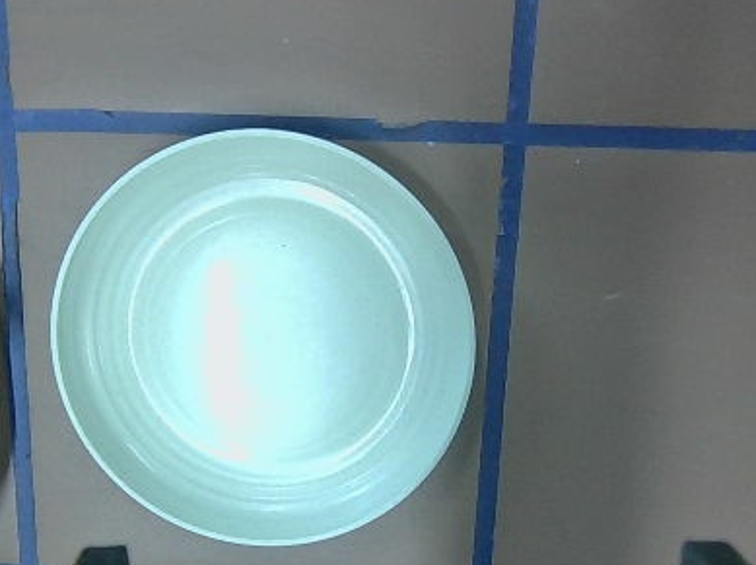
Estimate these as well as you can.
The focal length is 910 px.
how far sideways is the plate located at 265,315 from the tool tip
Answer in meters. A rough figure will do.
Around 0.05 m to the left.

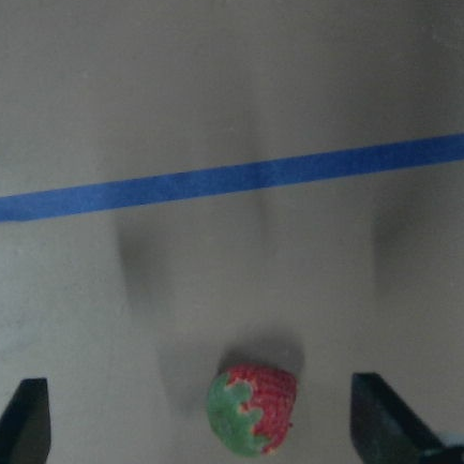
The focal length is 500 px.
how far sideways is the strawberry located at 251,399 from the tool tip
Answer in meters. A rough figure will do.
Around 0.02 m to the right.

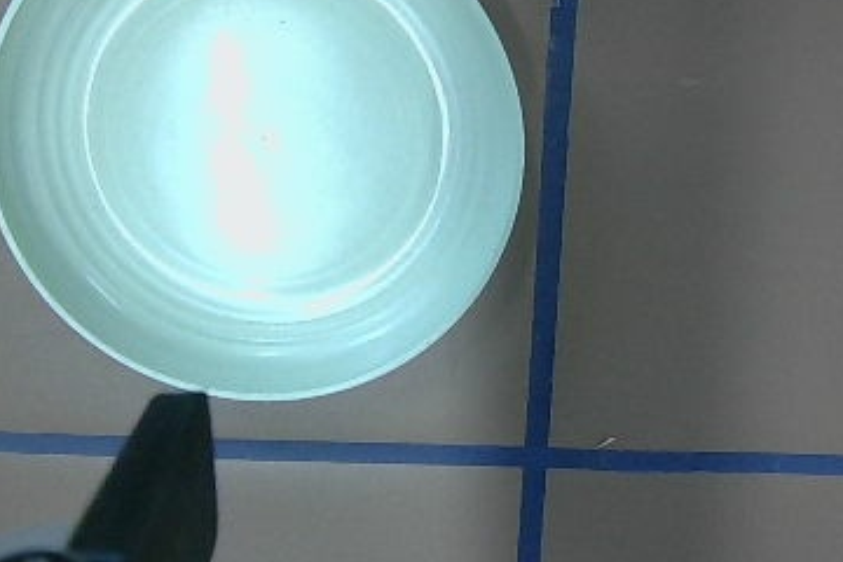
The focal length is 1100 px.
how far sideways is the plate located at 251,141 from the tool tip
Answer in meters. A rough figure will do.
Around 0.10 m to the left.

